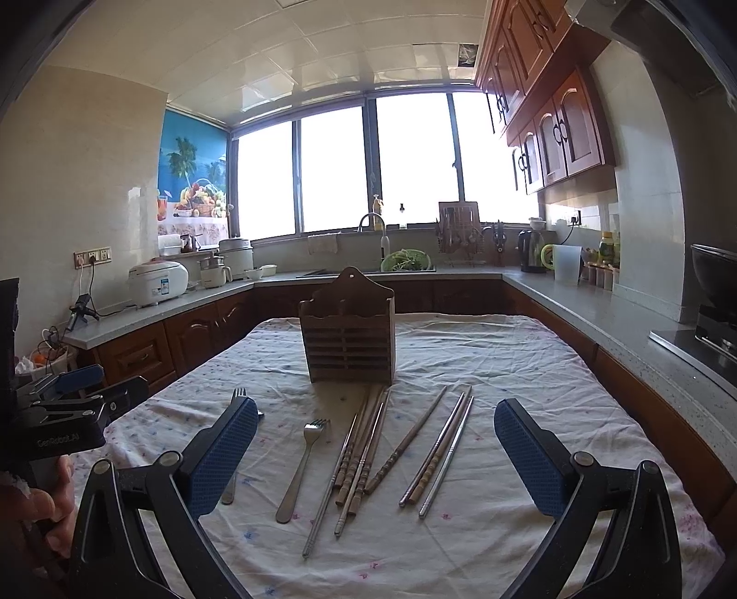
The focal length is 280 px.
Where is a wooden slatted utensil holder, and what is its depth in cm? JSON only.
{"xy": [346, 321], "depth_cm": 43.6}
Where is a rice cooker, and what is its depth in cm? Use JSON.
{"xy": [152, 281], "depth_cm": 108.3}
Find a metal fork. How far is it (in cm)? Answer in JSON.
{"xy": [316, 427], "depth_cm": 32.6}
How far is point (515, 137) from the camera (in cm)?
142.7
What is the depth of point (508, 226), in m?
1.86
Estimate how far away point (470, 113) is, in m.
1.75
